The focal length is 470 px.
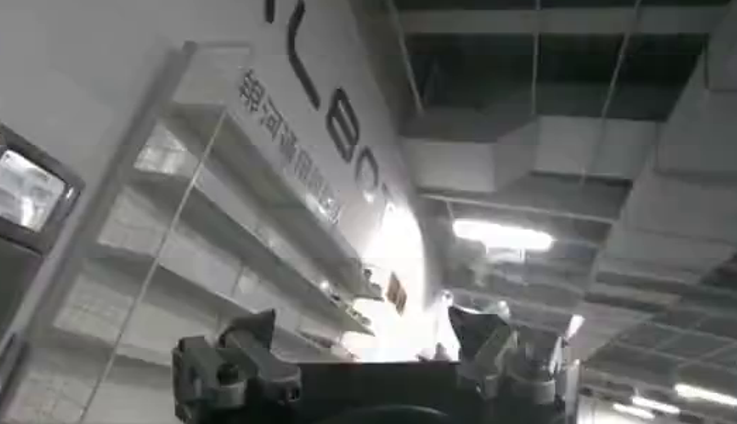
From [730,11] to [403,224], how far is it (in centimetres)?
363.1

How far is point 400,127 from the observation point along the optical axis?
5.13m

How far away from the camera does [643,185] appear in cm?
468.5

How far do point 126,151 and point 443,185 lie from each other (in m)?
4.37

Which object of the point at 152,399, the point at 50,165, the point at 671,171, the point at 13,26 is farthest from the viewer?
the point at 671,171

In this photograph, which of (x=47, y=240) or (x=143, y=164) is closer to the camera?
(x=47, y=240)

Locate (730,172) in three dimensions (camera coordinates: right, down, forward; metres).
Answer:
(3.111, -0.340, 4.134)

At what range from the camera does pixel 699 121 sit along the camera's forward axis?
3.71 metres

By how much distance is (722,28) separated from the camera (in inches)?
130.77

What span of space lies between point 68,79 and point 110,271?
0.69 m

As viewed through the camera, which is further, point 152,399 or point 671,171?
point 671,171

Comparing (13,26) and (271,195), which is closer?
(13,26)

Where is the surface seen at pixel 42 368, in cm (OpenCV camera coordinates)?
(-108.4, 52.0, 148.8)

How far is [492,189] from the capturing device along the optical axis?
5.49 meters

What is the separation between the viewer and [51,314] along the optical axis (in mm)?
1516

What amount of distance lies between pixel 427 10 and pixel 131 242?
3.20m

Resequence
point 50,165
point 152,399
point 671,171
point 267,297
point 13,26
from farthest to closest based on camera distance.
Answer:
point 671,171
point 267,297
point 152,399
point 13,26
point 50,165

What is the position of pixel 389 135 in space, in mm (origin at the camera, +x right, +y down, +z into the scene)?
(212, -782, 4825)

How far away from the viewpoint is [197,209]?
1.99 meters

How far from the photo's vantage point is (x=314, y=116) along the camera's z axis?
326.4 centimetres

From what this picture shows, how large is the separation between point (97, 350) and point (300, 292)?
1.62 meters

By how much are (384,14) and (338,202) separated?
1.74m

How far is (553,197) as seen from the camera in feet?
19.34
